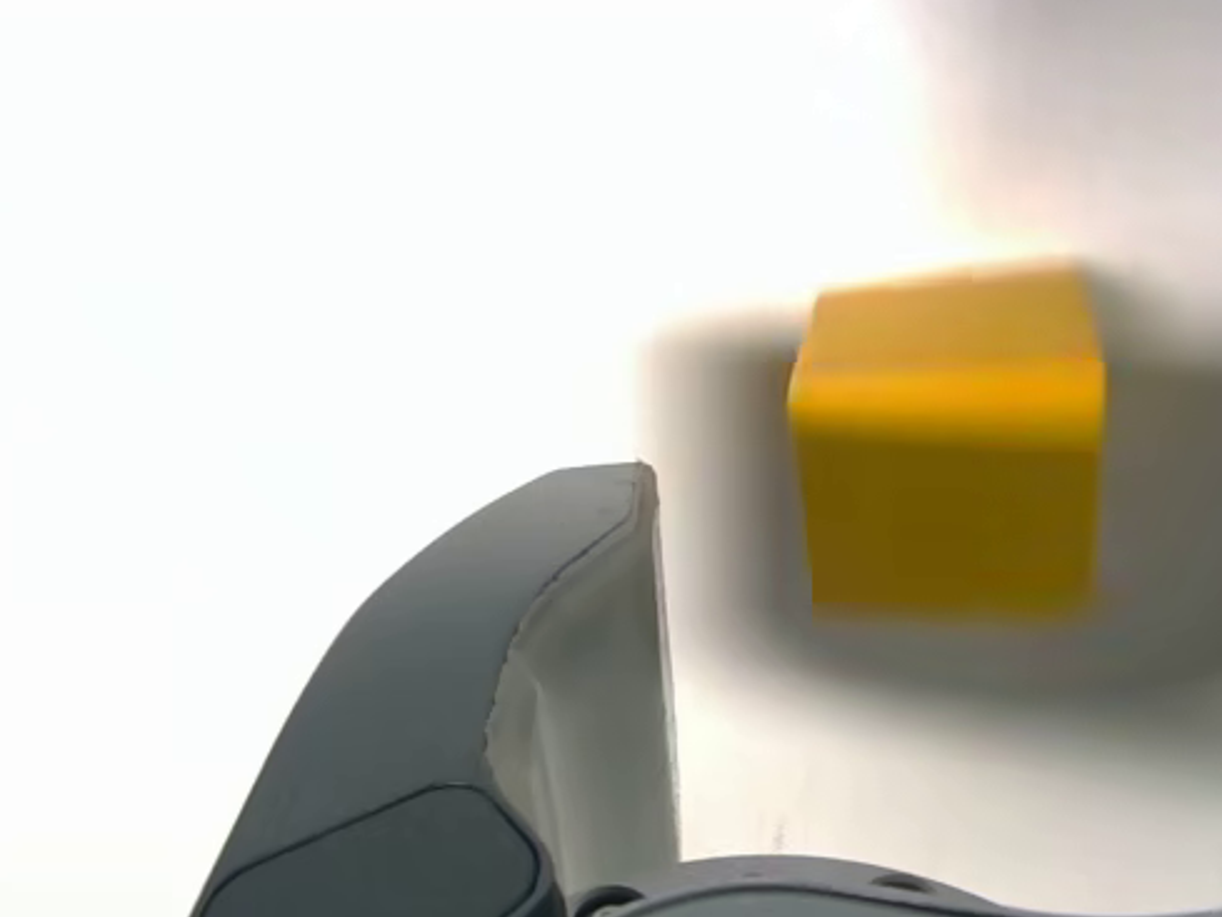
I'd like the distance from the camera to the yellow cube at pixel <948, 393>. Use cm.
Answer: 12.8
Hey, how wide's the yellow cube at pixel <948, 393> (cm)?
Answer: 3.9
